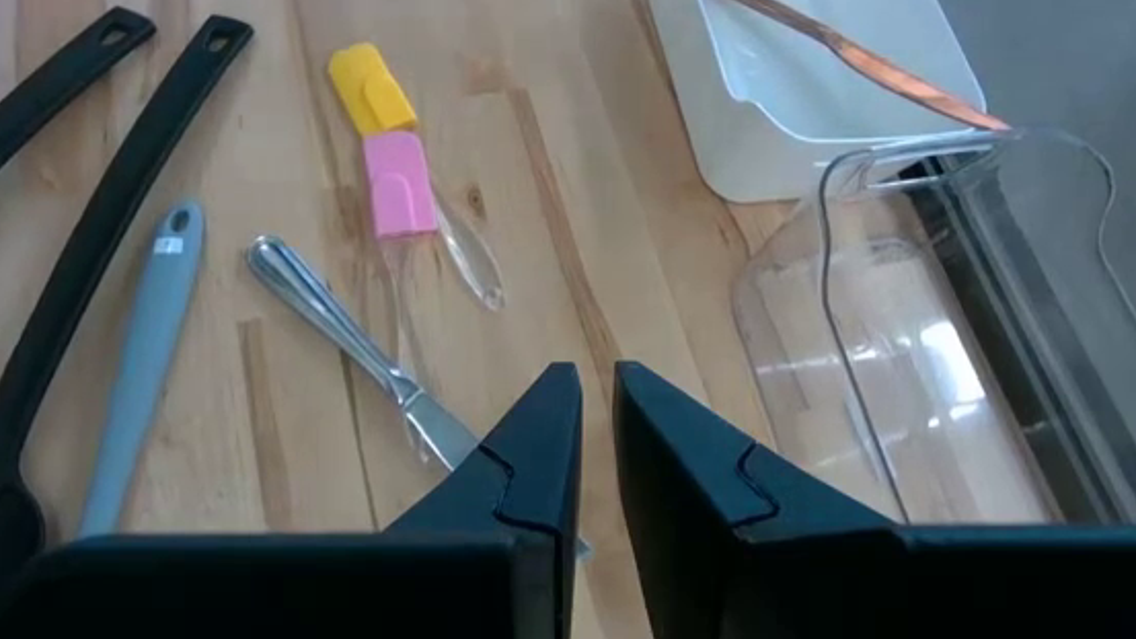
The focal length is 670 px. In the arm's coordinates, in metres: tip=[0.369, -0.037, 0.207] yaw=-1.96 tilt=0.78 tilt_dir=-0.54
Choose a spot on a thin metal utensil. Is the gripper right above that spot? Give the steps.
Thin metal utensil: at (344, 337)
Spot straight below the gripper: (493, 508)
Offset right in the picture ≈ -0.074 m
Offset up in the picture ≈ 0.075 m
Picture right, in the arm's axes = (cos(yaw), sin(yaw)) = (cos(-1.96), sin(-1.96)) = (-0.379, -0.925)
Picture up, in the arm's axes = (-sin(yaw), cos(yaw)) = (0.925, -0.379)
Move = offset right × picture right + offset up × picture up = -0.074 × (-0.379, -0.925) + 0.075 × (0.925, -0.379) = (0.097, 0.040) m
New position = tip + move = (0.369, -0.037) + (0.097, 0.040) = (0.466, 0.003) m
Length of the move = √(0.097² + 0.040²) = 0.105 m
Lined up (within 0.02 m)? 0.105 ≥ 0.02, so no
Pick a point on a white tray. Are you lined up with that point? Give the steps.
White tray: at (816, 60)
Spot straight below the gripper: (493, 508)
Offset right in the picture ≈ 0.202 m
Offset up in the picture ≈ 0.280 m
Picture right, in the arm's axes = (cos(yaw), sin(yaw)) = (cos(-1.96), sin(-1.96)) = (-0.379, -0.925)
Picture up, in the arm's axes = (-sin(yaw), cos(yaw)) = (0.925, -0.379)
Move = offset right × picture right + offset up × picture up = 0.202 × (-0.379, -0.925) + 0.280 × (0.925, -0.379) = (0.182, -0.293) m
New position = tip + move = (0.369, -0.037) + (0.182, -0.293) = (0.551, -0.330) m
Length of the move = √(0.182² + (-0.293)²) = 0.345 m
Lined up (within 0.02 m)? 0.345 ≥ 0.02, so no
